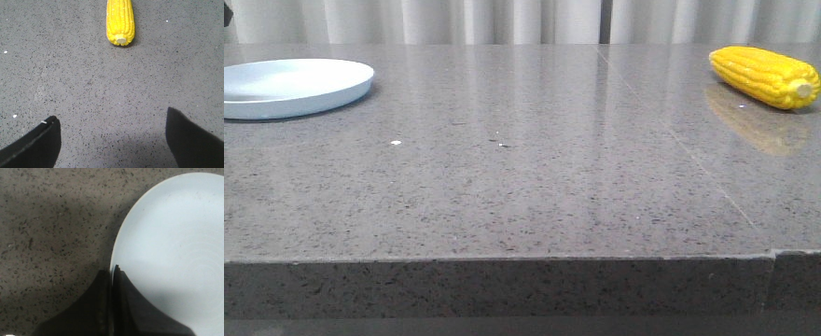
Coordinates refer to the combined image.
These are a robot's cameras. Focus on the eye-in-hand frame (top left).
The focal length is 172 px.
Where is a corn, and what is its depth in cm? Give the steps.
Position in the image: (120, 21)
Endpoints: (106, 23), (135, 23)
Apparent span = 135 - 106 = 29 px
Physical span ≈ 5.1 cm
Distance from the camera = focal length × physical span / apparent span = 172 × 5.1 / 29 = 30.2 cm
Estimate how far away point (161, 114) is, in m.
0.26
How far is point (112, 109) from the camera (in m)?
0.26
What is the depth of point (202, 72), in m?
0.29
